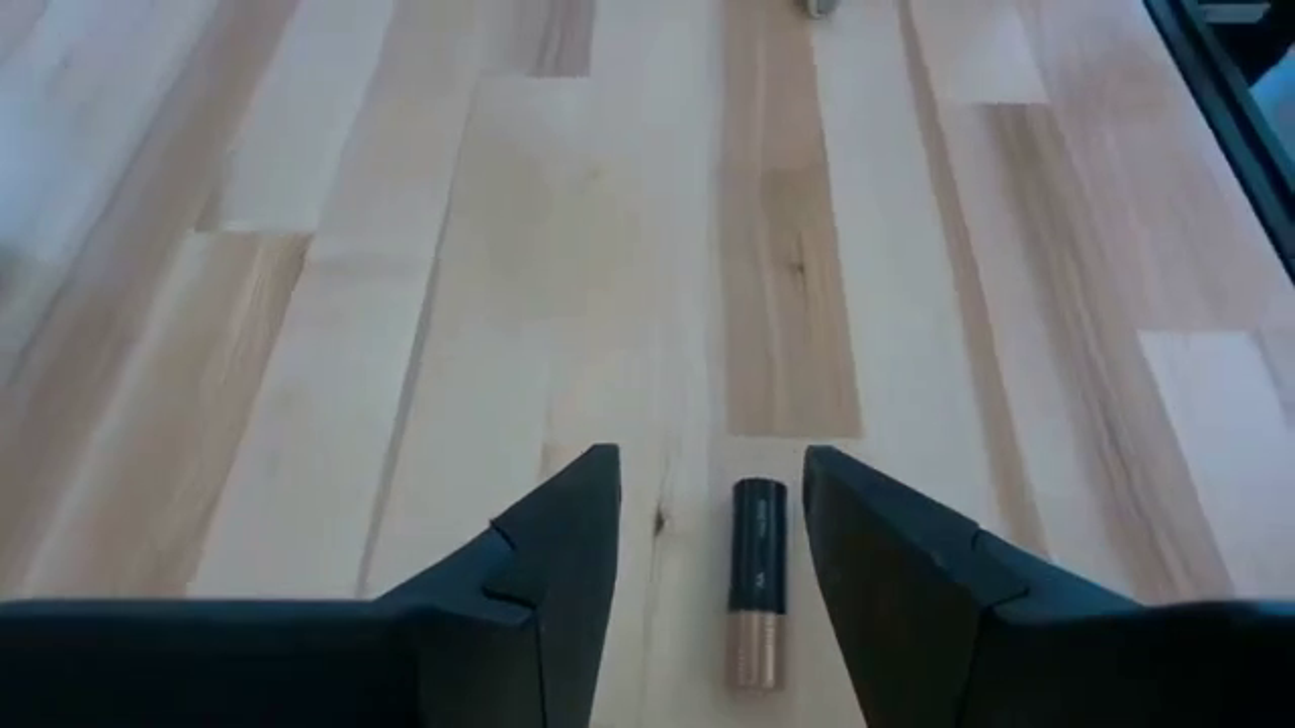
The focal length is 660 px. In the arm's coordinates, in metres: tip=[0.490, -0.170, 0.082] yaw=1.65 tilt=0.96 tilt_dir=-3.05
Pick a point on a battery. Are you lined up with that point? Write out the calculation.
Battery: at (757, 573)
Spot straight below the gripper: (697, 597)
Offset right in the picture ≈ 0.014 m
Offset up in the picture ≈ 0.002 m
Picture right, in the arm's axes = (cos(yaw), sin(yaw)) = (cos(1.65), sin(1.65)) = (-0.079, 0.997)
Picture up, in the arm's axes = (-sin(yaw), cos(yaw)) = (-0.997, -0.079)
Move = offset right * picture right + offset up * picture up = 0.014 * (-0.079, 0.997) + 0.002 * (-0.997, -0.079) = (-0.003, 0.014) m
Goal = tip + move = (0.490, -0.170) + (-0.003, 0.014) = (0.487, -0.156) m
Distance to move = sqrt((-0.003)^2 + 0.014^2) = 0.014 m
Lined up (within 0.02 m)? 0.014 < 0.02, so yes
